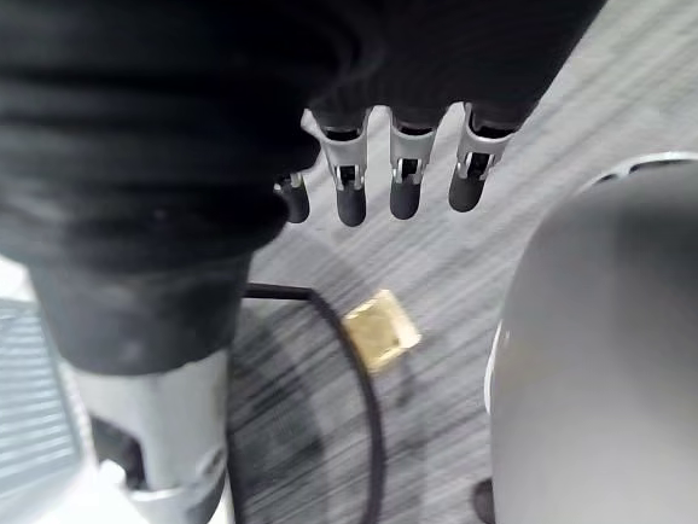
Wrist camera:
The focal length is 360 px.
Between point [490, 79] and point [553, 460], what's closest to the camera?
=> Should be point [490, 79].
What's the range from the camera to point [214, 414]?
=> Depth: 7.4 centimetres.
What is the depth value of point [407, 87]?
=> That's 8.3 centimetres.
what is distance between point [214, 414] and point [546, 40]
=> Somewhere around 9.8 centimetres.
